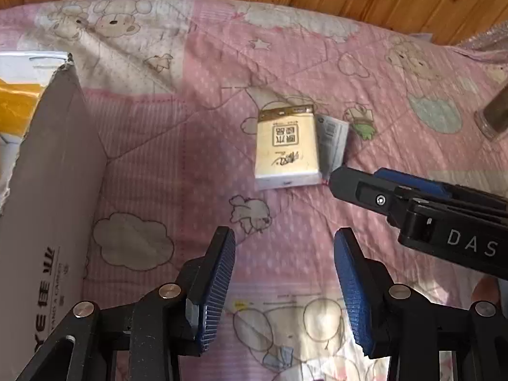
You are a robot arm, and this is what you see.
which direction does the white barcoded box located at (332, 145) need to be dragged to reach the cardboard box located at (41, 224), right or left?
left
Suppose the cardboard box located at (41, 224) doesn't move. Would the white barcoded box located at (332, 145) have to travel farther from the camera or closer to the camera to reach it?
closer
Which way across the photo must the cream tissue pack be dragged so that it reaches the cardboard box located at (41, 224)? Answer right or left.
left
